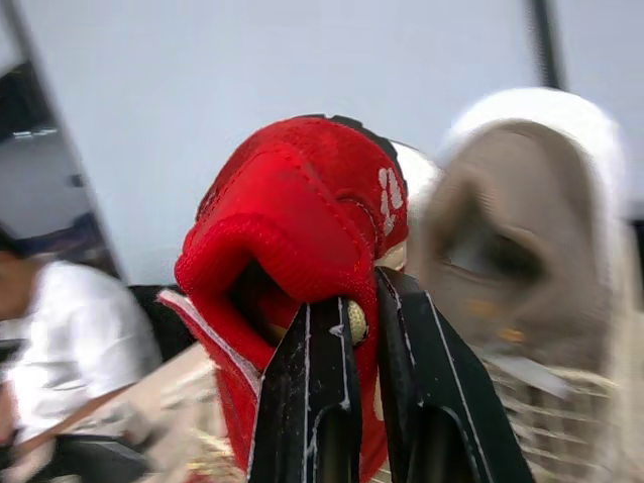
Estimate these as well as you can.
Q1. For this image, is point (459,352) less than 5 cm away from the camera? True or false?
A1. False.

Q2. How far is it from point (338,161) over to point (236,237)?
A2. Approximately 3.5 cm.

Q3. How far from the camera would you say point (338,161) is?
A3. Approximately 9.3 cm.

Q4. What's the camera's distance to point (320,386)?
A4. Approximately 6.0 cm.

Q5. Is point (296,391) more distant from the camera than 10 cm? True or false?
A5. False.

